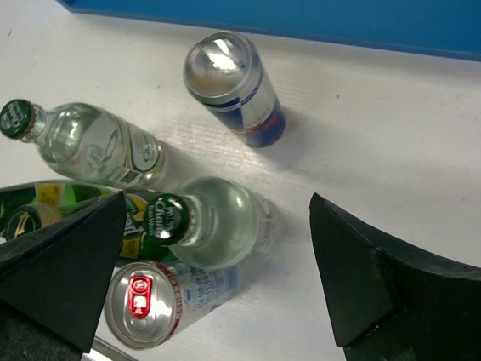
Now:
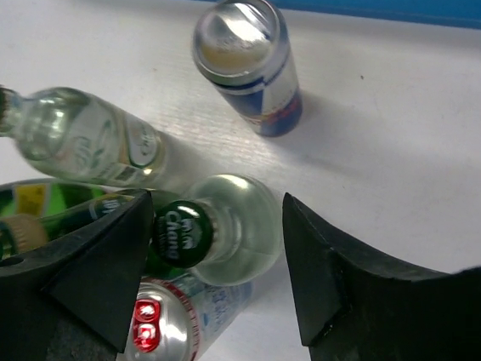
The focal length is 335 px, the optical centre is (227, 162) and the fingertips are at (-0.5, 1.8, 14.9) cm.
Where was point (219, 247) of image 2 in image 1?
[196, 232]
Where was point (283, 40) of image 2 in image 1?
[255, 68]
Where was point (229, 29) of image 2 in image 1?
[211, 60]
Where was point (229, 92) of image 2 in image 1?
[214, 109]
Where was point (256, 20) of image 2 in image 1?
[231, 54]
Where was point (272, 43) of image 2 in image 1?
[246, 71]
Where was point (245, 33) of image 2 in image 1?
[223, 64]
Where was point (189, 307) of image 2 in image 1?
[174, 283]
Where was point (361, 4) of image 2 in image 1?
[336, 33]
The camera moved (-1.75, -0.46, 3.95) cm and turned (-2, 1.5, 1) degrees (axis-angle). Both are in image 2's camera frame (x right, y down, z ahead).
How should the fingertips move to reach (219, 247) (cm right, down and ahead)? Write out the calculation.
Same point in image 1: (196, 232)
Lens distortion: small
Without the rotation = (196, 232) rotated by (2, -1.5, -1) degrees = (188, 221)
Shift in x = 188 − 219 = -31 px
Pixels from centre = 188 − 227 = -39 px
Depth = (focal length × move right − pixels from centre × move ahead) / shift = (335 × (-1.75) − (-39) × 3.95) / (-31) = (-586.25 − (-154.05)) / (-31) = -432.2 / (-31) = 13.9 cm
Right of the camera = (x − centre x) × depth / focal length = (219 − 227) × 13.9 / 335 = -0.3 cm
Down from the camera = (y − centre y) × depth / focal length = (247 − 162) × 13.9 / 335 = 3.5 cm
Offset = (right, down, depth) − fingertips = (-0.3, 3.5, 13.9) − (-0.5, 1.8, 14.9) = (0.2, 1.7, -1.0) cm
Between the fingers? yes
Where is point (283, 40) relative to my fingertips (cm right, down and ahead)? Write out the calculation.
Same point in image 1: (255, 68)
Lens distortion: small
Without the rotation = (255, 68) rotated by (2, -1.5, -1) degrees = (245, 55)
Shift in x = 245 − 283 = -38 px
Pixels from centre = 245 − 227 = 18 px
Depth = (focal length × move right − pixels from centre × move ahead) / shift = (335 × (-1.75) − 18 × 3.95) / (-38) = (-586.25 − 71.1) / (-38) = -657.35 / (-38) = 17.3 cm
Right of the camera = (x − centre x) × depth / focal length = (283 − 227) × 17.3 / 335 = 2.9 cm
Down from the camera = (y − centre y) × depth / focal length = (40 − 162) × 17.3 / 335 = -6.3 cm
Offset = (right, down, depth) − fingertips = (2.9, -6.3, 17.3) − (-0.5, 1.8, 14.9) = (3.4, -8.1, 2.4) cm
Between the fingers? no
